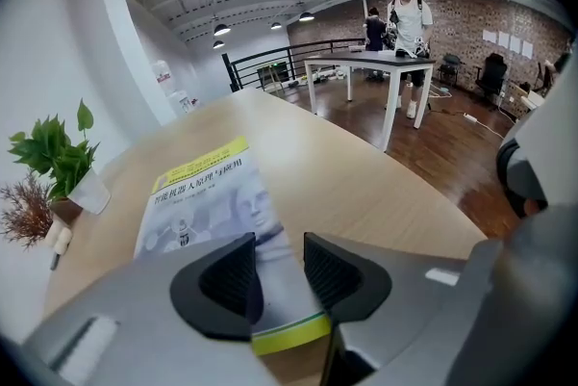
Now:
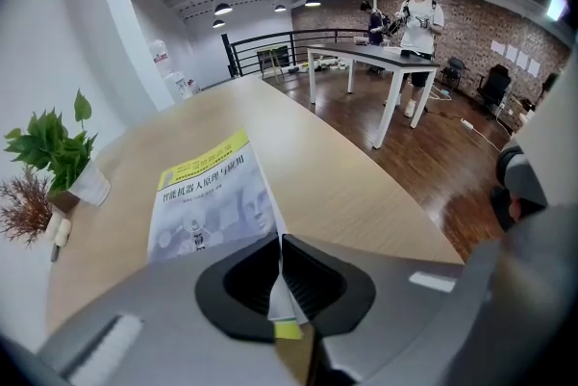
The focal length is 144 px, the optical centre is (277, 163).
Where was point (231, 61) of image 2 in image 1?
[232, 79]
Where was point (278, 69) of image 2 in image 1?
[278, 84]
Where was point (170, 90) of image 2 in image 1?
[174, 108]
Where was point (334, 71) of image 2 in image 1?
[332, 82]
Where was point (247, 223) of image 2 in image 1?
[241, 221]
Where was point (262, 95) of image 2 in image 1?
[262, 104]
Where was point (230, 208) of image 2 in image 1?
[222, 207]
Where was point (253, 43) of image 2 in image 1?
[252, 61]
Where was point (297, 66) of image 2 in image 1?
[297, 80]
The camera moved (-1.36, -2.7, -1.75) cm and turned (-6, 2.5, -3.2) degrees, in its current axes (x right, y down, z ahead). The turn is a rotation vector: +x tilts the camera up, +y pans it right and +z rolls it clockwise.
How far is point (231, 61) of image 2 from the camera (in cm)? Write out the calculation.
Match in image 1: (232, 79)
Lens distortion: too large to triangulate
Depth by eye ≈ 345.1 cm
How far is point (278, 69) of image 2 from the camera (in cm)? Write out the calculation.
Match in image 1: (278, 84)
Lens distortion: too large to triangulate
Depth by eye ≈ 300.7 cm
